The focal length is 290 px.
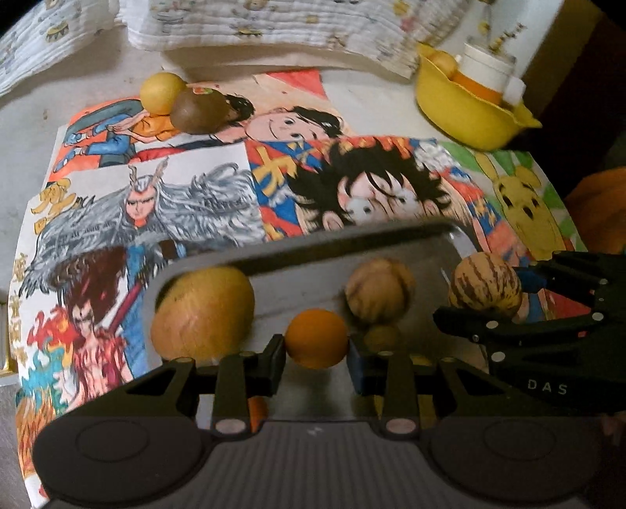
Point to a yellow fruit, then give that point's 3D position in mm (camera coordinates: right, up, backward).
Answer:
(162, 93), at (-178, 207, -255)

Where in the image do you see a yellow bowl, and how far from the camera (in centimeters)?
[462, 114], 31.6 centimeters

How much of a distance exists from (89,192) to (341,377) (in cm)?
28.4

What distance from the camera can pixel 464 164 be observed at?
1.152 feet

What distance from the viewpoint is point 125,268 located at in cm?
19.2

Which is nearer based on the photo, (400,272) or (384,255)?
(400,272)

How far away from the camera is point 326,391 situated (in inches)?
7.34

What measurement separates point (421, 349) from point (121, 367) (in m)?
0.23

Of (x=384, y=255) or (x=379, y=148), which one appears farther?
(x=379, y=148)

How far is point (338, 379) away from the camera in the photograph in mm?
192

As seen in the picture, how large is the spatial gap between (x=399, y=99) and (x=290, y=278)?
375mm

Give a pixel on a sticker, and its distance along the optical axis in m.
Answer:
(203,91), 0.248 m

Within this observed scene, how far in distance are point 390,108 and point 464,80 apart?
0.13 meters

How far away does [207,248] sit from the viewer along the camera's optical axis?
8.57 inches

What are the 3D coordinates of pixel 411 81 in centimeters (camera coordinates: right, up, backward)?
(16.8, 33.7, -41.3)

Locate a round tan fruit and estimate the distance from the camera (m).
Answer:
(378, 291), 0.188 m

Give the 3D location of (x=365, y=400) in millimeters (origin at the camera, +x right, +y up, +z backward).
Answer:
(35, -91, -187)

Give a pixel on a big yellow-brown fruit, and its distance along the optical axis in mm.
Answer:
(204, 313), 151 mm

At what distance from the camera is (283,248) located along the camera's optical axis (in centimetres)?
21.9

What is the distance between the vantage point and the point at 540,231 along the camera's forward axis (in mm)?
328

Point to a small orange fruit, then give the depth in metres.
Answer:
(316,337), 0.142 metres

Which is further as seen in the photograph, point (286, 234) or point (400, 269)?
point (286, 234)

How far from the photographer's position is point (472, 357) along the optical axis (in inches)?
8.57
